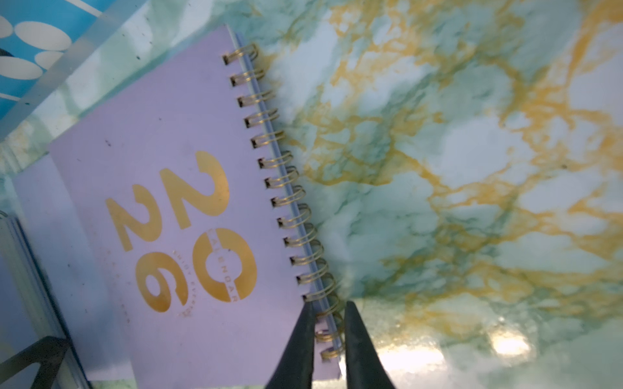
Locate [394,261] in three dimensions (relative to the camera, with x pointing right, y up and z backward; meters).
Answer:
(0.031, -0.029, -0.096)

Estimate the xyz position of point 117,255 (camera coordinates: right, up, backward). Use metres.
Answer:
(-0.129, -0.038, -0.136)

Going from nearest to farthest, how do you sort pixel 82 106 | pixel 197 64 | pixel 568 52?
pixel 568 52 → pixel 197 64 → pixel 82 106

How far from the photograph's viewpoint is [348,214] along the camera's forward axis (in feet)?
0.324

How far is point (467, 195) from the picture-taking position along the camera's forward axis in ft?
0.280

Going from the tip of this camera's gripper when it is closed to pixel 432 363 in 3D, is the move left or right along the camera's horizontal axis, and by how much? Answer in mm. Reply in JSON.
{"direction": "right", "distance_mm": 48}

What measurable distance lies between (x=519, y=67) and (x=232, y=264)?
0.472 ft

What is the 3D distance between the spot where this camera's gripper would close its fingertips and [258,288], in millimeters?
38

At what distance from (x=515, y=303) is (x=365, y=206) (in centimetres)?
6.8

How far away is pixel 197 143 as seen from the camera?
10.9 cm

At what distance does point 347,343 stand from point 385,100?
85 millimetres

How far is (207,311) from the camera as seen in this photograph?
0.122 meters

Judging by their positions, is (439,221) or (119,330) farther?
(119,330)

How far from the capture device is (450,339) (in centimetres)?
9.4

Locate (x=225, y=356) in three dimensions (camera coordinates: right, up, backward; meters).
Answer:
(-0.056, -0.087, -0.122)

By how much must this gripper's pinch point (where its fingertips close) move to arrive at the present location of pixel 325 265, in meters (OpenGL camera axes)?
(0.000, 0.018, -0.006)

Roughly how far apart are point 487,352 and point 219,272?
0.128 metres

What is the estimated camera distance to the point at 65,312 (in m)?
0.160

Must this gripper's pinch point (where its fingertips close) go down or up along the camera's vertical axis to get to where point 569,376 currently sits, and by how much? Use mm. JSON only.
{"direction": "down", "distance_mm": 17}

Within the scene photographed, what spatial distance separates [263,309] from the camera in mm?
112

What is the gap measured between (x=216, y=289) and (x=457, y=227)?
121mm

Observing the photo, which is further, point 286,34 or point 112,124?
point 112,124

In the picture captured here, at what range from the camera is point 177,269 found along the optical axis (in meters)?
0.123

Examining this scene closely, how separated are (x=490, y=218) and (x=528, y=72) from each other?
0.164 feet

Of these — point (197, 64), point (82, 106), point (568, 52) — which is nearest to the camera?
point (568, 52)

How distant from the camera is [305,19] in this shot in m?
0.092
